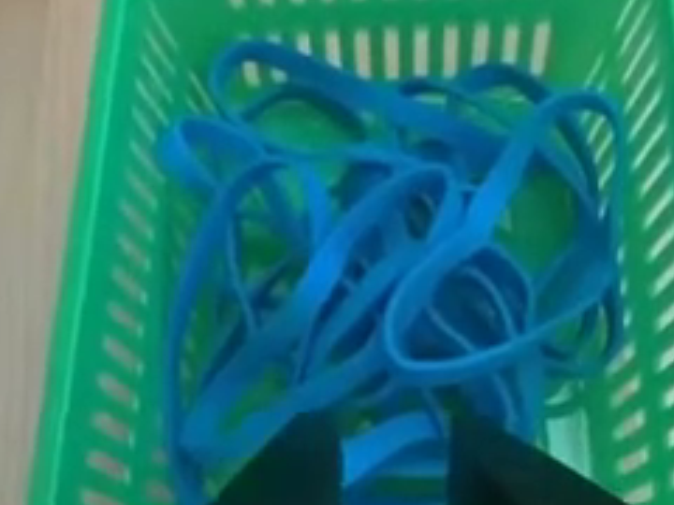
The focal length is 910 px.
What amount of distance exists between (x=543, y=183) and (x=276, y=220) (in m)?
0.06

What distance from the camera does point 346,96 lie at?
0.708 feet

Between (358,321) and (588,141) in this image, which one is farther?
(588,141)

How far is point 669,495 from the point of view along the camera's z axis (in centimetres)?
15.8

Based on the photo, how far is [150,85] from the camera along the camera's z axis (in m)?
0.19

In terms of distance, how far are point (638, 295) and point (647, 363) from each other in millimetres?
14

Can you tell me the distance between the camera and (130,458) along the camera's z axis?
16.5 cm

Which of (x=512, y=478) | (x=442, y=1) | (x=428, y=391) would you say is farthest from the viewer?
(x=442, y=1)

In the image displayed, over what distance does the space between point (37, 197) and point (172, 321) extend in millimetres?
69

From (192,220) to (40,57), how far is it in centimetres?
8.7

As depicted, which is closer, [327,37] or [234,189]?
[234,189]

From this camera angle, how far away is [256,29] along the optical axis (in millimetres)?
217

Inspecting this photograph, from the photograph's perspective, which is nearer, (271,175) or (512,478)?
(512,478)

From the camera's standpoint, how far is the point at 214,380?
18.4 centimetres

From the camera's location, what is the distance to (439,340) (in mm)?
171

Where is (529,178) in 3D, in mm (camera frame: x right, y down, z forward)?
(43, -17, 208)

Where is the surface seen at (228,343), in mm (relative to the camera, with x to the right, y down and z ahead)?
(-22, 19, 188)

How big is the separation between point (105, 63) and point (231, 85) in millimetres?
54

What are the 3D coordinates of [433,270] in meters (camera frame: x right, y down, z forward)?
(0.018, 0.003, 0.170)

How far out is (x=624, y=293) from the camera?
18.4 cm

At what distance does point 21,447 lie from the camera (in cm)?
20.2

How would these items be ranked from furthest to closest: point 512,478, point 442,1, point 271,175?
point 442,1, point 271,175, point 512,478
